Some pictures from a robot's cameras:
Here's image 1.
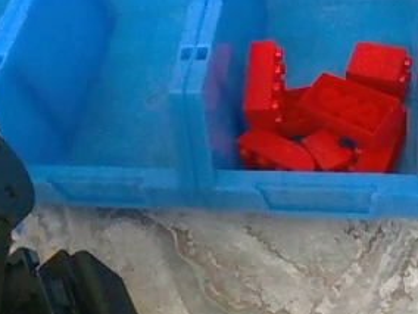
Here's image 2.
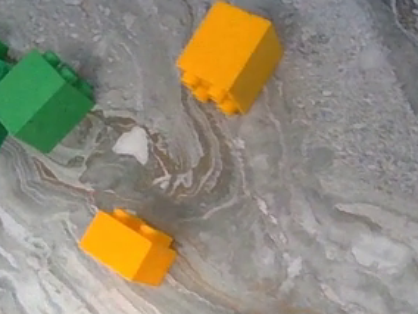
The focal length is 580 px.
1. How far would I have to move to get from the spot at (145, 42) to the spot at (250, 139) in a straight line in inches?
3.4 inches
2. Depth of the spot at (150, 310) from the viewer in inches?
10.7 inches
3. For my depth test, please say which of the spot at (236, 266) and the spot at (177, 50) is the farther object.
the spot at (177, 50)
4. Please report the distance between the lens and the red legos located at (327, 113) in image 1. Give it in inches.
15.4 inches
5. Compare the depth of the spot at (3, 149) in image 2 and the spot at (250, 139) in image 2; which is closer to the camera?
the spot at (250, 139) in image 2
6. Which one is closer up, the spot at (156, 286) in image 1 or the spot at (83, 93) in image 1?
the spot at (156, 286) in image 1
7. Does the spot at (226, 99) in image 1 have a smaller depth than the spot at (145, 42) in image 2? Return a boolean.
false
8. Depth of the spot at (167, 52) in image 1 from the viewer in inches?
20.8 inches
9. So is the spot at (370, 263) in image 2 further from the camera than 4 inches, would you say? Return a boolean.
true
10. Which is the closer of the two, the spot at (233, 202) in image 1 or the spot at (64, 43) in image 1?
the spot at (233, 202) in image 1
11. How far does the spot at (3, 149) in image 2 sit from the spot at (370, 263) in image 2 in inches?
8.2 inches
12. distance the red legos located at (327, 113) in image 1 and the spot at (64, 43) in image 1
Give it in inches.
9.2 inches
